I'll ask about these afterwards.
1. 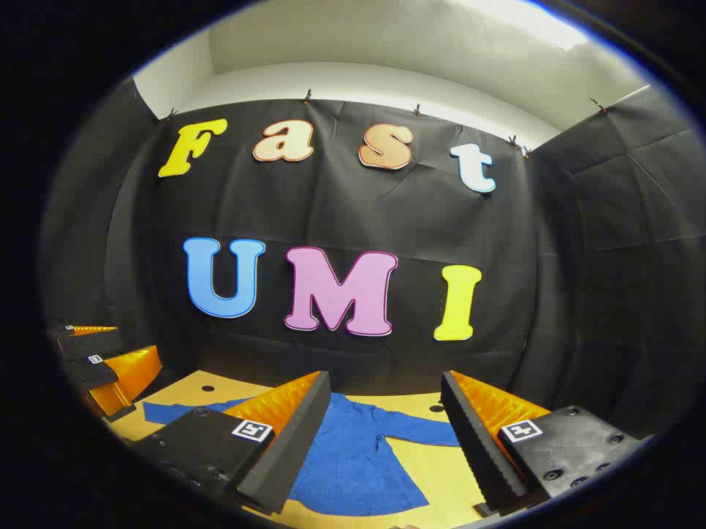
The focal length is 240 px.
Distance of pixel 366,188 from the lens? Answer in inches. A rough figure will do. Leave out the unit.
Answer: 31
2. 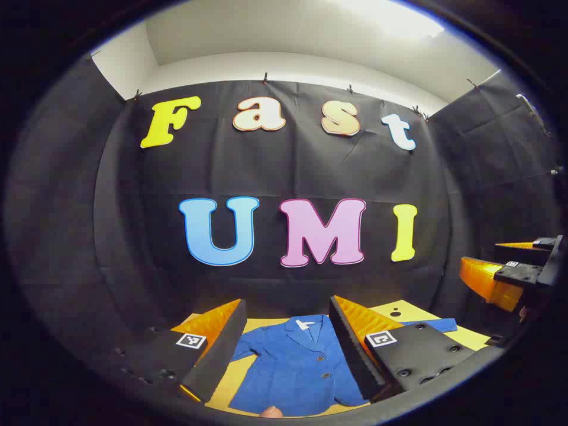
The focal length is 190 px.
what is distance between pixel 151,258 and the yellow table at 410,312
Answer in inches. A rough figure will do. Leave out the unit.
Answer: 51
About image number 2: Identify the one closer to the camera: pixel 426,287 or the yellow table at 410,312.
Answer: yellow table at 410,312
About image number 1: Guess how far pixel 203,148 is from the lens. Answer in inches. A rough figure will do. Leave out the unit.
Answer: 28
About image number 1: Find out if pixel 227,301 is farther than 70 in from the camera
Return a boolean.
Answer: False
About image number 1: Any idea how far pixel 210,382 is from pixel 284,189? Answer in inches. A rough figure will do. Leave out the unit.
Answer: 35
